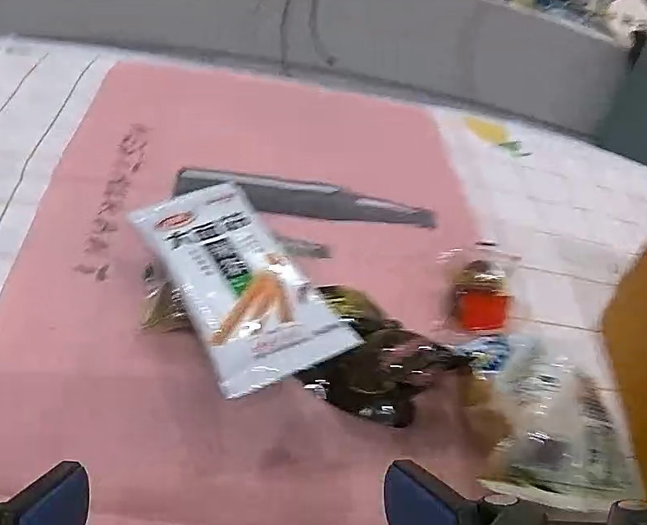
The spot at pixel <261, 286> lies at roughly 27.1 centimeters from the camera.
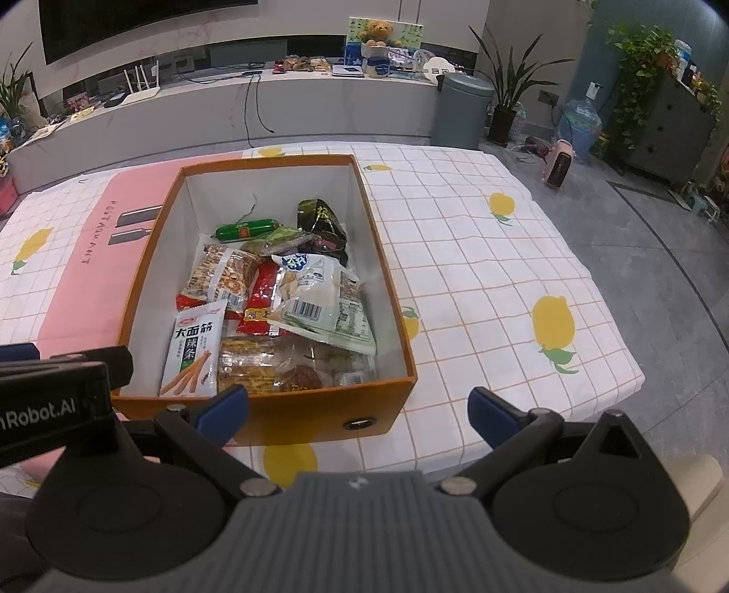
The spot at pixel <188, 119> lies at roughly 124.4 centimeters from the camera.
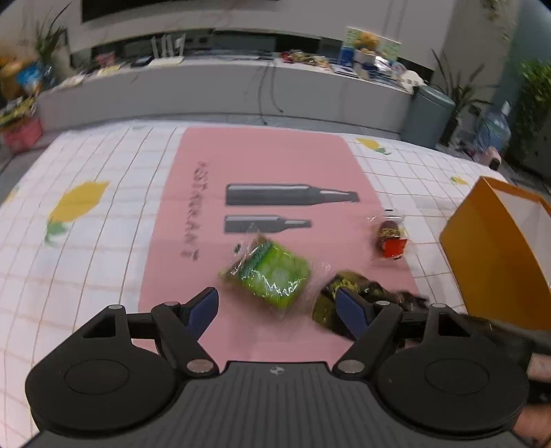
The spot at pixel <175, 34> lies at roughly 106.8 centimeters from the camera.
